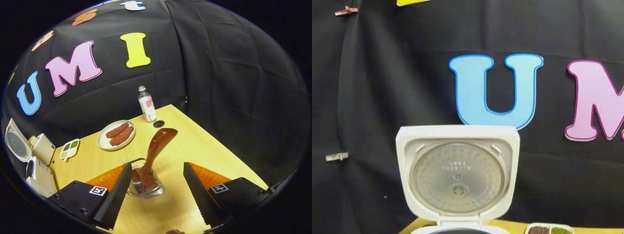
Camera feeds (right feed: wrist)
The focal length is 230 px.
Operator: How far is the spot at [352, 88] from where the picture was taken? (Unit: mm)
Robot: 884 mm
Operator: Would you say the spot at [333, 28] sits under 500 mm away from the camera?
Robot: No
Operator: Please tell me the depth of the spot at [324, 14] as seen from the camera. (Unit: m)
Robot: 0.74 m
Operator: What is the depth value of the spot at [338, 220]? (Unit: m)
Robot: 0.81 m
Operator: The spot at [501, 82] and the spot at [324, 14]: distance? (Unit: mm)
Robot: 810 mm
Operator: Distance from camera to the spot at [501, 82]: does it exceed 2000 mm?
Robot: No
